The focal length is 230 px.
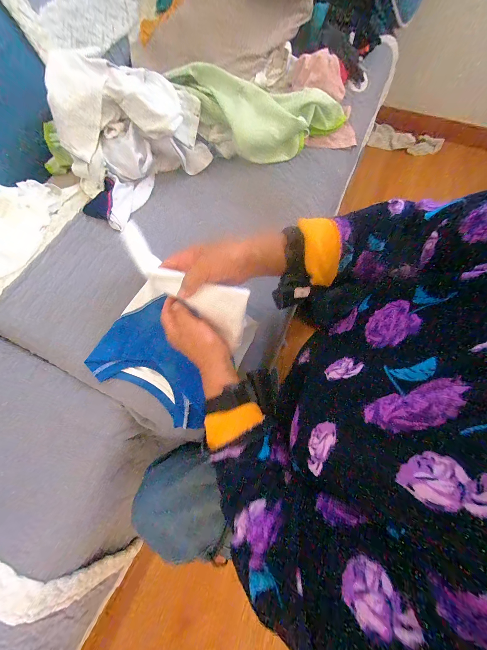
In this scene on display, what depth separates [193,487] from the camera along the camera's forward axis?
327 millimetres

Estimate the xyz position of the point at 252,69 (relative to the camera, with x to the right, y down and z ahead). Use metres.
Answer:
(0.022, -0.619, 0.556)

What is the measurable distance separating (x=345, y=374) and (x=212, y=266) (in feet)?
0.638

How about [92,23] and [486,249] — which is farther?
[92,23]

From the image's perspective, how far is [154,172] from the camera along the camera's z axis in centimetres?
55.5

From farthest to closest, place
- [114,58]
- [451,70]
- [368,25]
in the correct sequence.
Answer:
[368,25], [451,70], [114,58]

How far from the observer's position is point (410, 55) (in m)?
0.641

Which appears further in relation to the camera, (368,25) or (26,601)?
(368,25)

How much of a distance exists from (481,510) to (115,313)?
513 millimetres

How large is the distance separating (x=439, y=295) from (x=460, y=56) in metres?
1.039

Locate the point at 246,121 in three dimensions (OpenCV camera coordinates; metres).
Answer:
(0.005, -0.440, 0.495)

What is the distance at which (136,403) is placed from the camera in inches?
16.05

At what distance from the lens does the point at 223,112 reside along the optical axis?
49.2 cm

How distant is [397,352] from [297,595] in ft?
0.667

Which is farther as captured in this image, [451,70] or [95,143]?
[451,70]

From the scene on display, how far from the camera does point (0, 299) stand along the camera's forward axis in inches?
17.28

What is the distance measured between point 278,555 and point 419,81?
1.255 metres

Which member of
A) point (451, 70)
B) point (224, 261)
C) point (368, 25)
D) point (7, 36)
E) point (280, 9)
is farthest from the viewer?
point (368, 25)

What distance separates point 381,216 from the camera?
27.4cm

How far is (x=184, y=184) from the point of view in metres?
0.543

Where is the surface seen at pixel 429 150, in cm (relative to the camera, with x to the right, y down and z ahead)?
(91.1, -85.3, 112.2)

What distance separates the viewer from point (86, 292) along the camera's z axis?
1.492ft

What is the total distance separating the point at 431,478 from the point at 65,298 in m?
0.577
